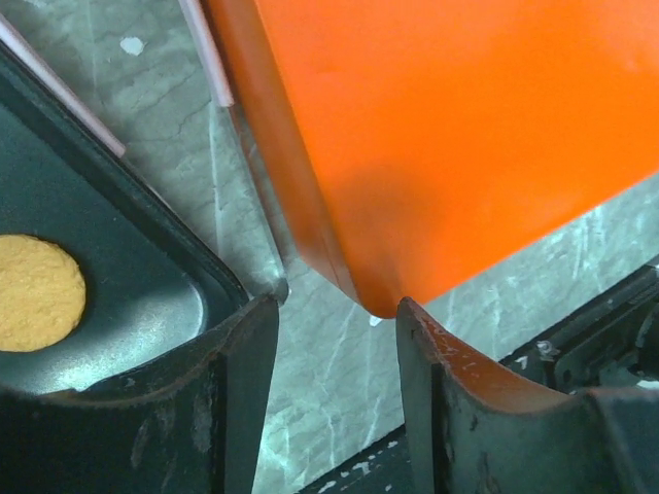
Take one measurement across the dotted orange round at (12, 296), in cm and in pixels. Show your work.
Real size ≈ 4.2 cm
Edges: (12, 235), (12, 351)
Size in the image = 351 - 235 = 116 px
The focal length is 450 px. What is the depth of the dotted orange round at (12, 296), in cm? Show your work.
Distance from the camera = focal length × real size / size in the image = 450 × 4.2 / 116 = 16.3 cm
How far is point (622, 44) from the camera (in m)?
0.168
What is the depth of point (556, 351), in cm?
29.3
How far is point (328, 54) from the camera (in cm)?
12.3
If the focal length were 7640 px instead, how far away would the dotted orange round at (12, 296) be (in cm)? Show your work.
Distance from the camera = focal length × real size / size in the image = 7640 × 4.2 / 116 = 276.6 cm
